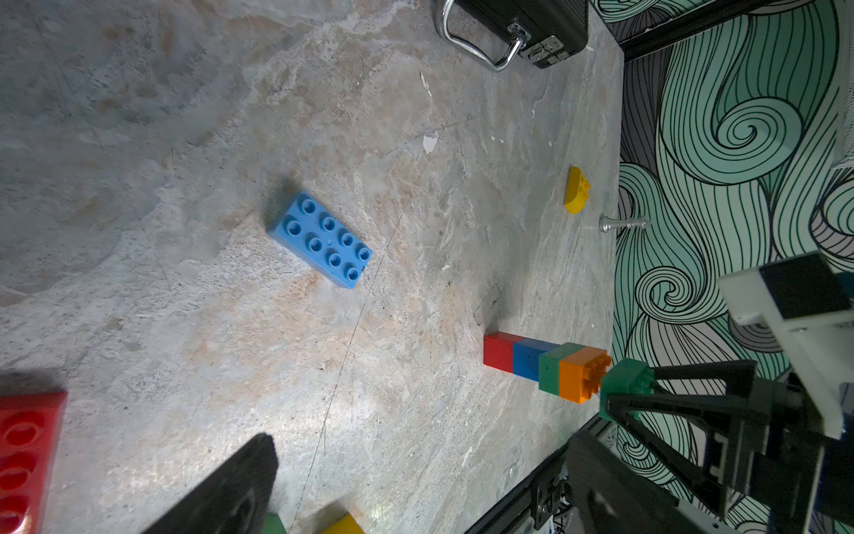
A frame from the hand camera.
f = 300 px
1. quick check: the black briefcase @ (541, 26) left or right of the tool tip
right
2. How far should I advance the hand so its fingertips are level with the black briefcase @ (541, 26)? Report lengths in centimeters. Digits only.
33.8
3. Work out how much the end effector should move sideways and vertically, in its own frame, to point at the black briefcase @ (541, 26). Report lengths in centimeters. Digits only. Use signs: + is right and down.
(12.9, -16.4)
